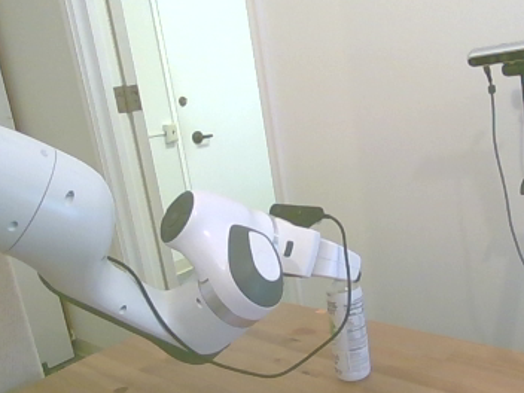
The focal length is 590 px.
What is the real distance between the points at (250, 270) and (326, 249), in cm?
11.2
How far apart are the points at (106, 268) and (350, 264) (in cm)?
31.3
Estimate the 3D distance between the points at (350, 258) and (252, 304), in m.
0.154
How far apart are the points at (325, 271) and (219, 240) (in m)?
0.152
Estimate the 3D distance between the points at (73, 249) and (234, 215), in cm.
21.1
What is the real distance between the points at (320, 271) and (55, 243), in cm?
34.0
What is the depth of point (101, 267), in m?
0.708
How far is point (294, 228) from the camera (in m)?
0.785
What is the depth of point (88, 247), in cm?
58.6
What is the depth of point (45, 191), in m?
0.555
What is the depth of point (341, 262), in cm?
79.0
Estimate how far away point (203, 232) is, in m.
0.695
